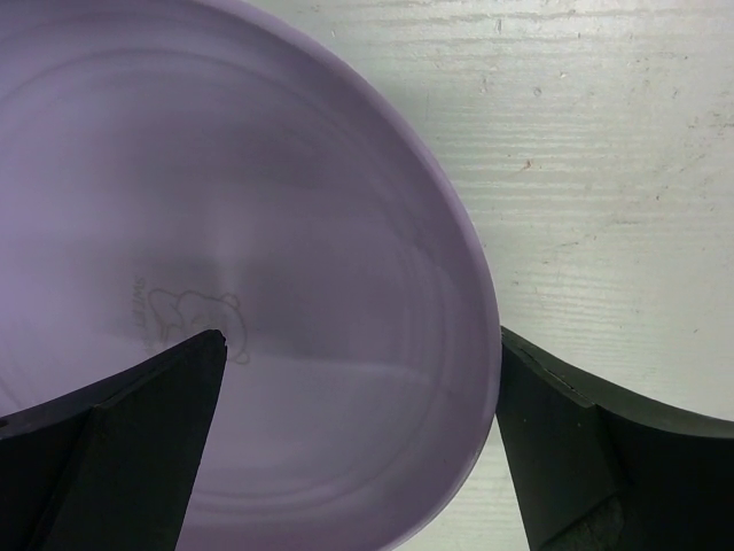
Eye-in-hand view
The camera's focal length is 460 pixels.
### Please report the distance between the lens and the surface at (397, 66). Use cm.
13.3 cm

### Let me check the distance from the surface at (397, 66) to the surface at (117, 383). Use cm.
11.2 cm

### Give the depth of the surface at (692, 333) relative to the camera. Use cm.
16.5 cm

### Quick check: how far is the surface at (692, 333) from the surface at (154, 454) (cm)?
18.0 cm

